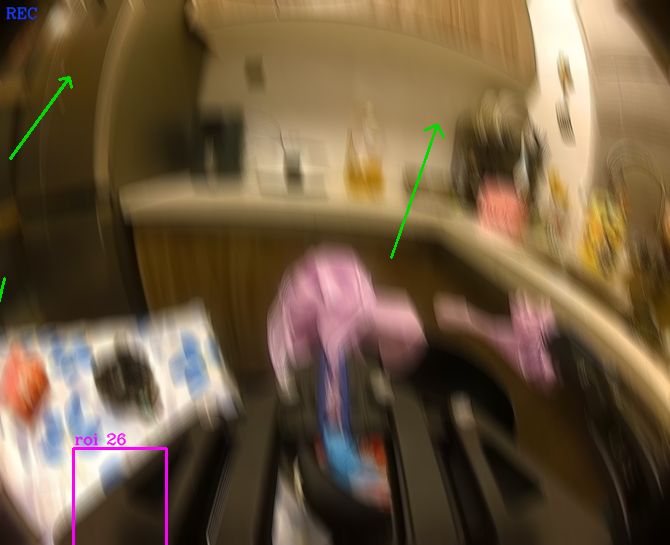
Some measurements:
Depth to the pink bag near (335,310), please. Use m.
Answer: 0.113
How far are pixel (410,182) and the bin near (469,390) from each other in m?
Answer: 0.944
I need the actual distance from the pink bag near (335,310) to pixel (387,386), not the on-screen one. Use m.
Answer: 0.044
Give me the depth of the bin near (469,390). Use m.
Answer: 0.267
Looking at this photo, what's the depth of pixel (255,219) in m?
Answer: 0.683
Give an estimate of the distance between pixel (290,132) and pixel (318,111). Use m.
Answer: 0.166
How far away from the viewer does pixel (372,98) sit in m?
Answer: 1.019
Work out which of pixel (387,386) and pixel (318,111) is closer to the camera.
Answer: pixel (387,386)
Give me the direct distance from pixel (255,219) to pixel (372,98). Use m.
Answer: 0.862
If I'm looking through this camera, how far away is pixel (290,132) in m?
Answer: 1.062
